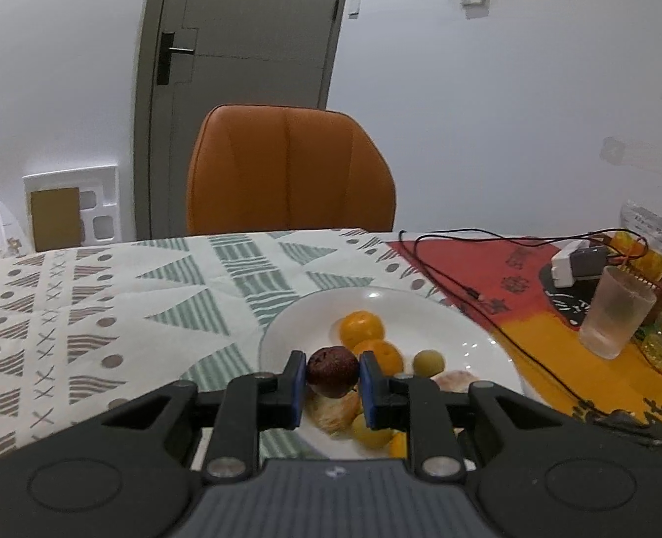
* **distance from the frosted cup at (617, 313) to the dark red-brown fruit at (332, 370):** 0.394 m
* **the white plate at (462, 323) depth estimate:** 0.318 m
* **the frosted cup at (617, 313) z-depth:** 0.337 m
